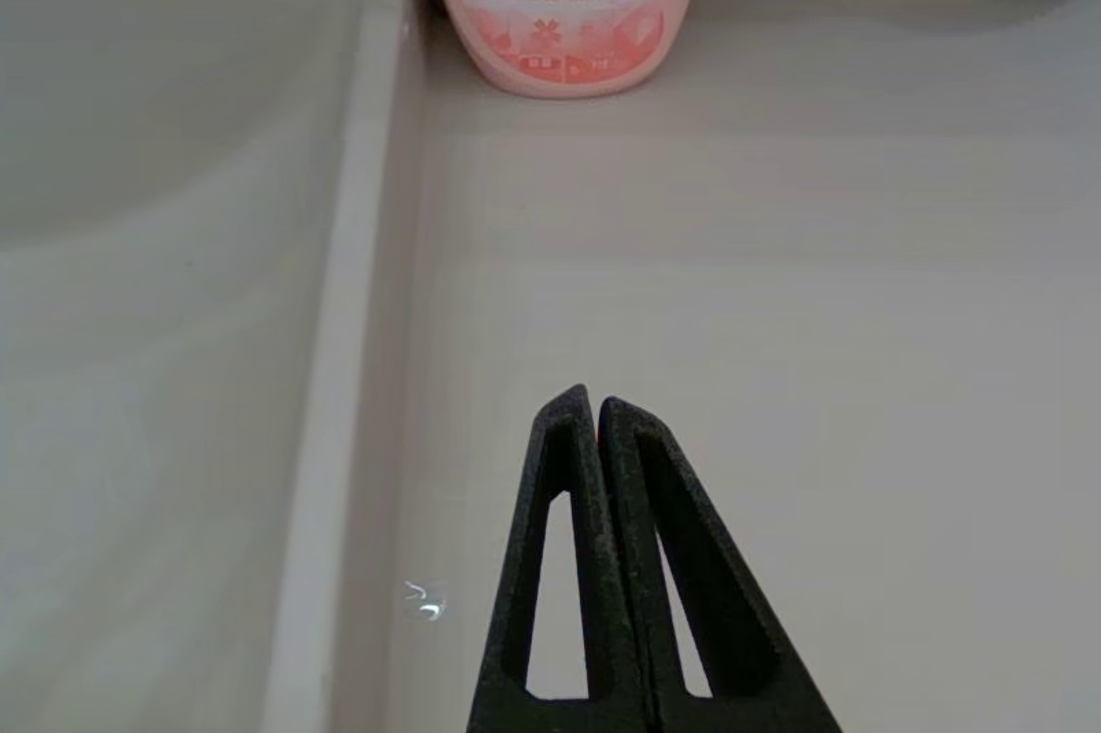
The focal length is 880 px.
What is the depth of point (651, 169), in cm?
37.5
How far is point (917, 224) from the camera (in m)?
0.36
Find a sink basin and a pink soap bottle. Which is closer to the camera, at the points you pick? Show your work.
Sink basin: pixel (25, 596), depth ~ 32.1 cm
Pink soap bottle: pixel (568, 28), depth ~ 36.6 cm
Comparison: 32.1 < 36.6
Closer: sink basin
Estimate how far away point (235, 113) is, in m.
0.38
